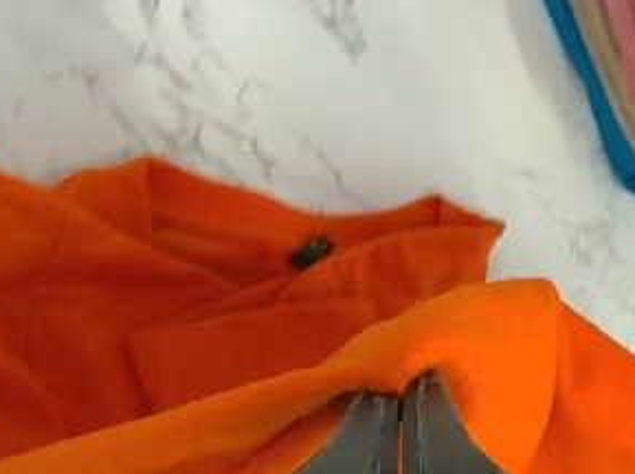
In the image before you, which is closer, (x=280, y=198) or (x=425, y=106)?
(x=280, y=198)

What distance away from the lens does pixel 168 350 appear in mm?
304

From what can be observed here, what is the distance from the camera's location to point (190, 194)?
1.054ft

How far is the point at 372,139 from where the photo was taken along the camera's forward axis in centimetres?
37.7

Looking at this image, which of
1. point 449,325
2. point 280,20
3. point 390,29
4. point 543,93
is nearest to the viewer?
point 449,325

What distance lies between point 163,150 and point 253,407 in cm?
18.6

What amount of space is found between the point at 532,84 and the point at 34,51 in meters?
0.24

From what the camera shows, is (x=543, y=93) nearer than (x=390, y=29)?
No

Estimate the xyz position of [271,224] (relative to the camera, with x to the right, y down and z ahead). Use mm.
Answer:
(-17, -4, 335)

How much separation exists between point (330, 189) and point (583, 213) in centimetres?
14.8

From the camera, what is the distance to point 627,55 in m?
0.39

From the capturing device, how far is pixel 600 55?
0.41 metres

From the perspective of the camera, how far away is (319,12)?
37.5 centimetres

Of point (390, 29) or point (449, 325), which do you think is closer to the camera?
point (449, 325)

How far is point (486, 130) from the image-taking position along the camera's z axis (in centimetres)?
40.9

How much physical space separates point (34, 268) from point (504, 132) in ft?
0.75

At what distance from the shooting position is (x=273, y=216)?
337 millimetres

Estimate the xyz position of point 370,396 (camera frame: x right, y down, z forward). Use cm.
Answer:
(0.8, 2.4, 13.1)

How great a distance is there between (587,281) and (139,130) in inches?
9.15

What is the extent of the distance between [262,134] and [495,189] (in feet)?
0.40

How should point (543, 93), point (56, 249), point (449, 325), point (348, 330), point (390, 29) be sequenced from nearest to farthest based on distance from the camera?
point (449, 325) < point (56, 249) < point (348, 330) < point (390, 29) < point (543, 93)

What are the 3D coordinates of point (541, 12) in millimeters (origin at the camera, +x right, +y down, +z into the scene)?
(116, -116, 441)

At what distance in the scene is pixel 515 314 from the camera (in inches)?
6.92
